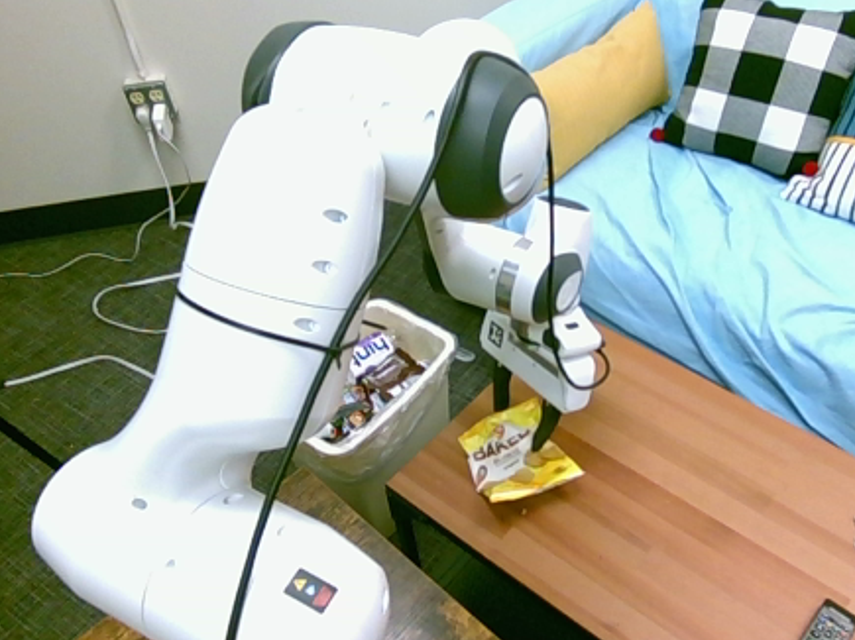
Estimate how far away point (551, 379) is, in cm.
100.4
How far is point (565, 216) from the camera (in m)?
0.915
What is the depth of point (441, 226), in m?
0.811
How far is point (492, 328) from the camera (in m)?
1.093
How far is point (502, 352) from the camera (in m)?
1.083
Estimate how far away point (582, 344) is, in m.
0.965
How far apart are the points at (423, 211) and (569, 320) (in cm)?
27.4
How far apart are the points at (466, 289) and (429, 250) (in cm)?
6.4
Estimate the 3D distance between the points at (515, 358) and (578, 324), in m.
0.116
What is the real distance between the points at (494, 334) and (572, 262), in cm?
23.9
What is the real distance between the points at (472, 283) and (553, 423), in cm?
26.2
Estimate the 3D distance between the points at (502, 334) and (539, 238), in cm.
21.8
